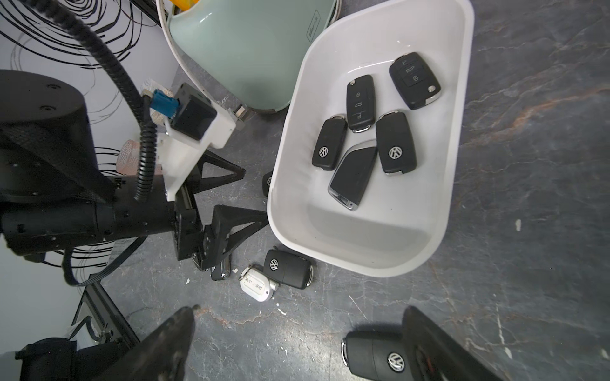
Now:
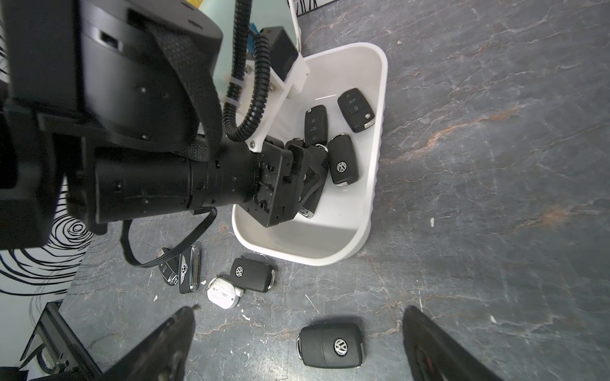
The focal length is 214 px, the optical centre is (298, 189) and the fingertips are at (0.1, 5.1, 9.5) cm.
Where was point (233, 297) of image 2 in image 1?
[267, 291]
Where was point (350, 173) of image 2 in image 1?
[406, 160]
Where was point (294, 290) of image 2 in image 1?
[336, 290]
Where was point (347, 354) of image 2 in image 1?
[404, 371]
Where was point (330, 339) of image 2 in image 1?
[382, 352]
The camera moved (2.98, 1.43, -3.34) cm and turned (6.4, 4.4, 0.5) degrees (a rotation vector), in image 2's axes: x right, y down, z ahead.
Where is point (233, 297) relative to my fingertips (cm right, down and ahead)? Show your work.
Same point in image 1: (267, 291)
Lens distortion: small
Without the rotation = (267, 291) rotated by (-6.4, -4.4, -0.5) degrees = (249, 324)
Shift in y = 324 − 297 = 27 px
Pixels from centre = 324 − 189 = 135 px
Depth = (focal length × move down − pixels from centre × move ahead) ÷ shift = (214 × 1.43 − 135 × (-3.34)) ÷ 27 = (306.02 − (-450.9)) ÷ 27 = 756.92 ÷ 27 = 28.0 cm
Right of the camera ≈ -8.6 cm
Down from the camera ≈ 13.3 cm
From the fingertips = (right, down, depth) − fingertips = (-8.6, 13.3, 28.0) − (0.1, 5.1, 9.5) = (-8.7, 8.2, 18.5) cm
Between the fingers? no
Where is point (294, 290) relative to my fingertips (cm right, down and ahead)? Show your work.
Same point in image 1: (336, 290)
Lens distortion: small
Without the rotation = (336, 290) rotated by (-6.4, -4.4, -0.5) degrees = (322, 319)
Shift in y = 319 − 290 = 29 px
Pixels from centre = 319 − 189 = 130 px
Depth = (focal length × move down − pixels from centre × move ahead) ÷ shift = (214 × 1.43 − 130 × (-3.34)) ÷ 29 = (306.02 − (-434.2)) ÷ 29 = 740.22 ÷ 29 = 25.5 cm
Right of the camera ≈ -0.4 cm
Down from the camera ≈ 11.3 cm
From the fingertips = (right, down, depth) − fingertips = (-0.4, 11.3, 25.5) − (0.1, 5.1, 9.5) = (-0.5, 6.2, 16.0) cm
Between the fingers? no
